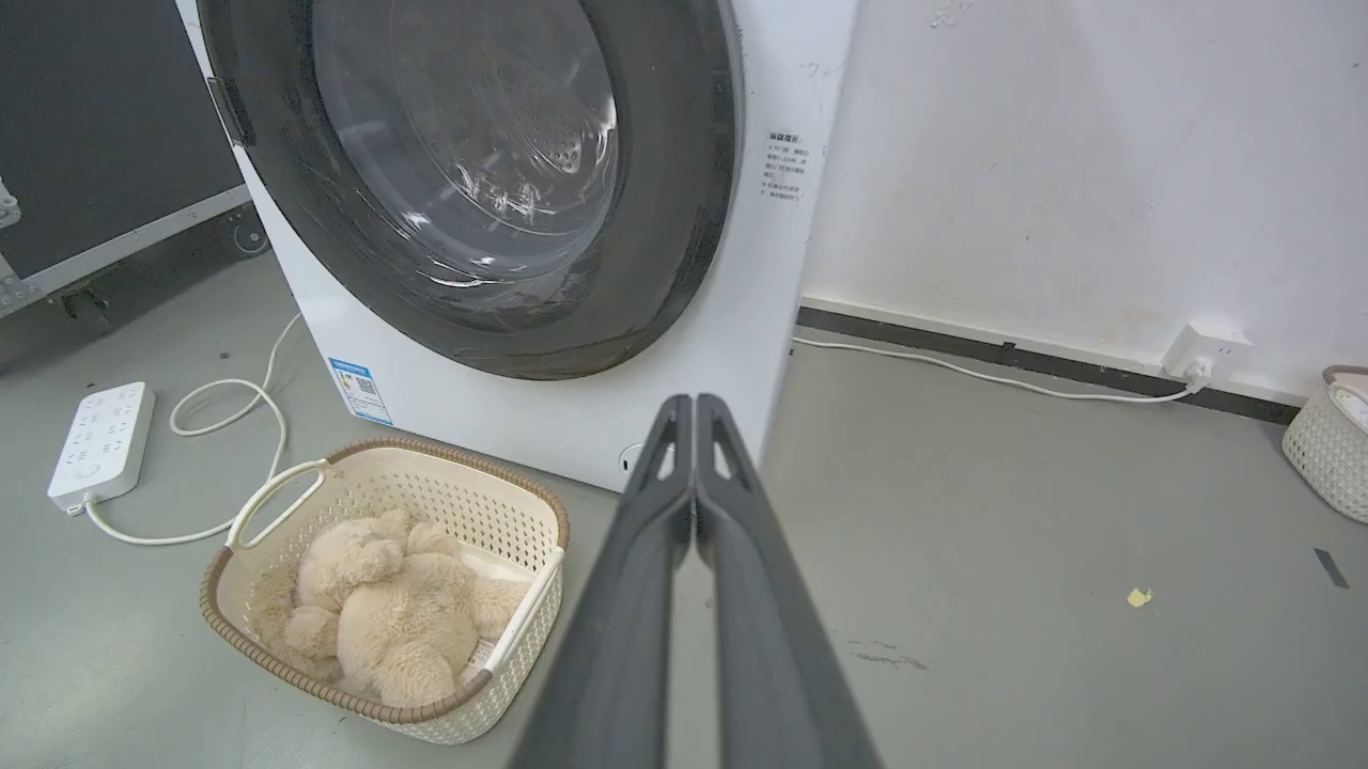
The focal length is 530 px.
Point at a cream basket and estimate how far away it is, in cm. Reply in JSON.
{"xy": [387, 473], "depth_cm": 59.8}
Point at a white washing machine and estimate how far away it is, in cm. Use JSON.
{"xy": [529, 163], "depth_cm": 48.7}
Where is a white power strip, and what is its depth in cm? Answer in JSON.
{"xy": [97, 471], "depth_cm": 67.4}
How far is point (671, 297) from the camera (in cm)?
42.7
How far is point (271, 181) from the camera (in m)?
0.501
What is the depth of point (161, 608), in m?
0.568
